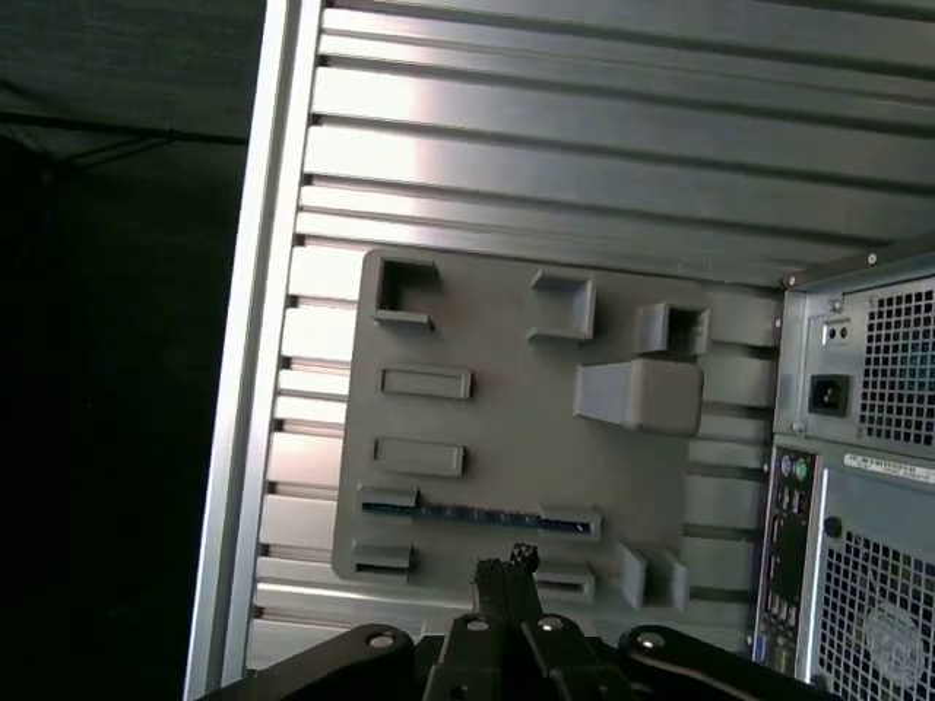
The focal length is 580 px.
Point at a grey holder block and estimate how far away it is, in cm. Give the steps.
Location: (645, 395)
Endpoints: (635, 430), (642, 359)
Size in the image = √((642 − 635)² + (430 − 359)²) = 71 px
Actual size ≈ 2.8 cm
Distance from the camera = focal length × actual size / size in the image = 580 × 2.8 / 71 = 22.9 cm
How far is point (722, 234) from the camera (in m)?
0.378
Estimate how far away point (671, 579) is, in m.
0.337
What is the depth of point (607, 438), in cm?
36.6
